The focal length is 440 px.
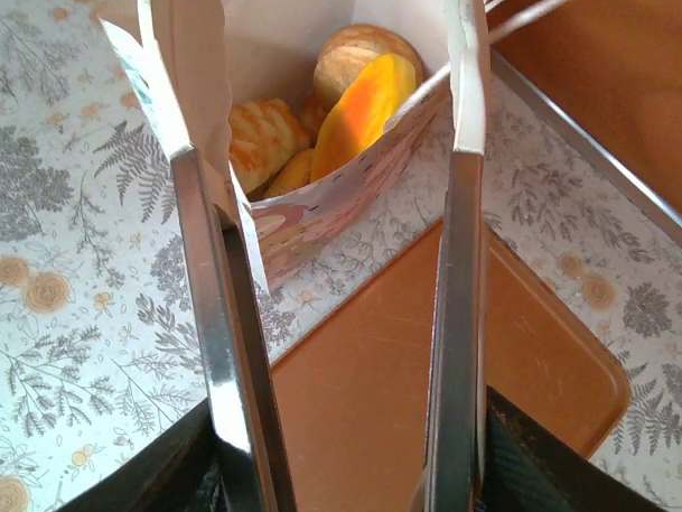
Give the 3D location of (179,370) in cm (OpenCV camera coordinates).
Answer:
(-15.1, 10.7, 40.7)

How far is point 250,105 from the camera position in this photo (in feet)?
1.09

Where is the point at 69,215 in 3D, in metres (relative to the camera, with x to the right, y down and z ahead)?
(-0.272, -0.040, 0.436)

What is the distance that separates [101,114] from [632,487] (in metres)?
0.67

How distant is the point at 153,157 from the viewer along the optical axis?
46.2cm

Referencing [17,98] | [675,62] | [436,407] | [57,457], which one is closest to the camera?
[436,407]

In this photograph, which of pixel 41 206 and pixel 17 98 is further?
pixel 17 98

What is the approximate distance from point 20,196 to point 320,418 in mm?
371

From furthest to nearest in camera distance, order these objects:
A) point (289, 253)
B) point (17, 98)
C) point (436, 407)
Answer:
point (17, 98)
point (289, 253)
point (436, 407)

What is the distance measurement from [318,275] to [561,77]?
384 mm

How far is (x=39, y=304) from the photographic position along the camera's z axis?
16.14 inches

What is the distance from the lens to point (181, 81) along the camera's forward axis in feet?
0.33

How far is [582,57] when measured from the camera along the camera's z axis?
0.49m

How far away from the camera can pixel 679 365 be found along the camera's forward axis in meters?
0.46

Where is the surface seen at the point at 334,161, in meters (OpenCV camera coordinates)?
(-0.005, -0.067, 0.313)

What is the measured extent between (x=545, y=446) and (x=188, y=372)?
391mm

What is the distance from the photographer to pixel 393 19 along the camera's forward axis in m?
0.33

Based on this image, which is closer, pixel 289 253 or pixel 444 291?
pixel 444 291

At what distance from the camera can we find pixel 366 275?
17.75 inches

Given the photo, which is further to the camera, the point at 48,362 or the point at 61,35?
the point at 61,35

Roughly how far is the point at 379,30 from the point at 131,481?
0.34 meters

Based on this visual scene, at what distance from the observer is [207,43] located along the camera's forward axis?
0.12 metres

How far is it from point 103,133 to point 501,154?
44.2 cm
